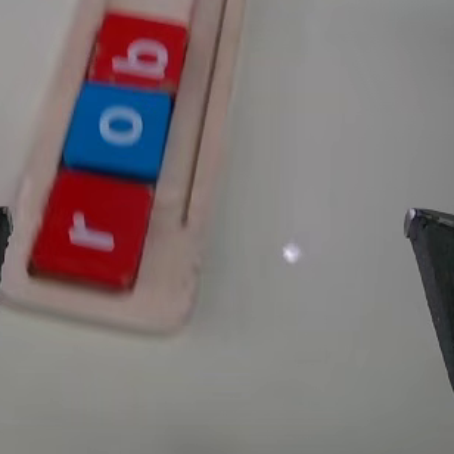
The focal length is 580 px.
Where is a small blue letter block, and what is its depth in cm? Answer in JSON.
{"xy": [118, 128], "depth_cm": 18.9}
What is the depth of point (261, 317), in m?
0.172
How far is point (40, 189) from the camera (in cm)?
18.4
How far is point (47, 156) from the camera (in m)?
0.189
